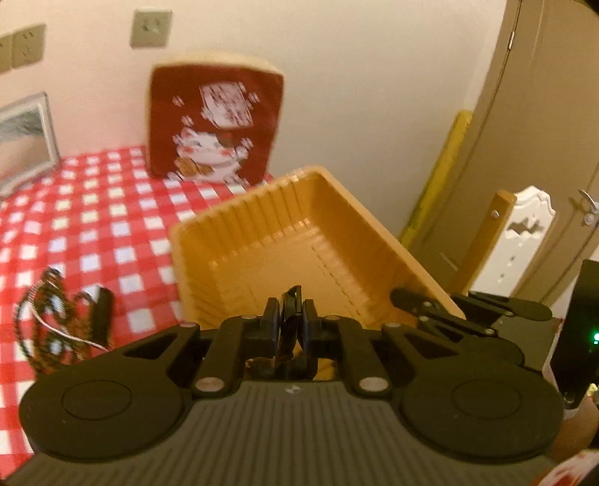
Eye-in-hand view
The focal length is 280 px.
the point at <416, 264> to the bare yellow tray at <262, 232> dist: 20.9cm
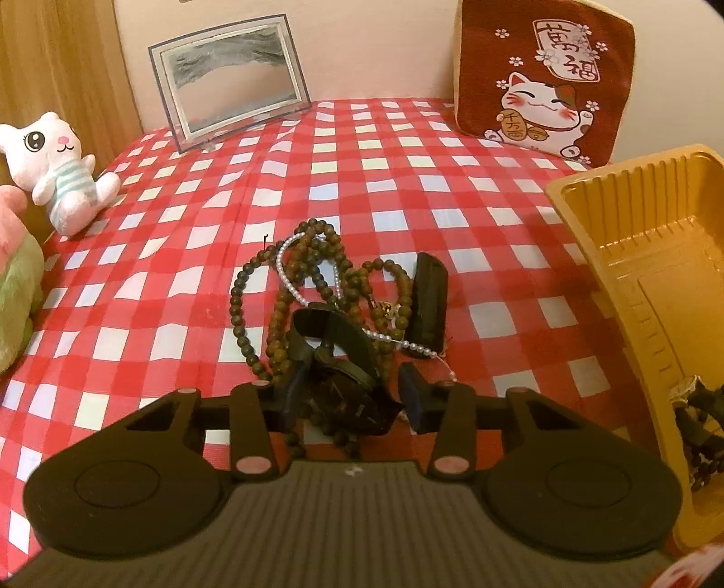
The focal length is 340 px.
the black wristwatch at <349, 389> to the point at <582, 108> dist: 44.0cm
